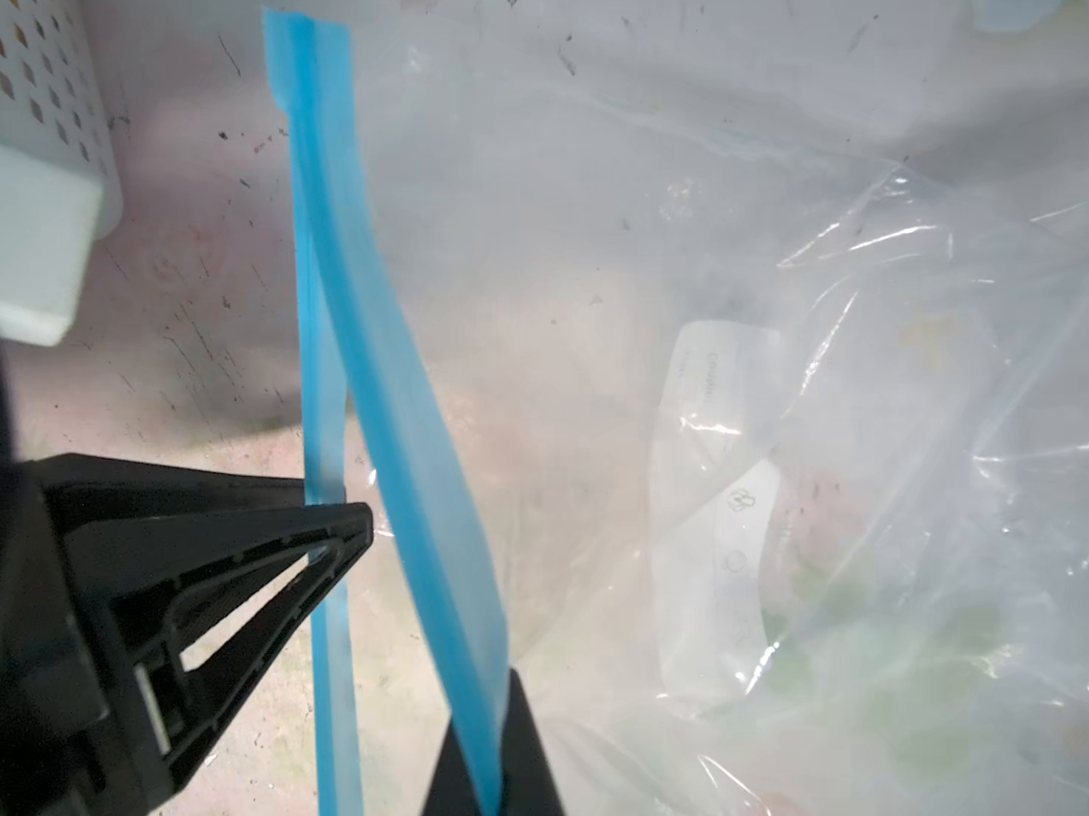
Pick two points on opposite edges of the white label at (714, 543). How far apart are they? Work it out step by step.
Actual size ~ 16.4 cm
Endpoints: (714, 321), (714, 700)
Size in the image = 700 - 321 = 379 px
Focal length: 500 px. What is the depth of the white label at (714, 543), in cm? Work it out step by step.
Distance = focal length * actual size / size in the image = 500 * 16.4 / 379 = 21.6 cm
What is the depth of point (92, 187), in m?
0.09
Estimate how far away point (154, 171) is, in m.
0.22
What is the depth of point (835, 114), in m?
0.21
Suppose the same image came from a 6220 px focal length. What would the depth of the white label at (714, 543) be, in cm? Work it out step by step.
Distance = focal length * actual size / size in the image = 6220 * 16.4 / 379 = 269.2 cm
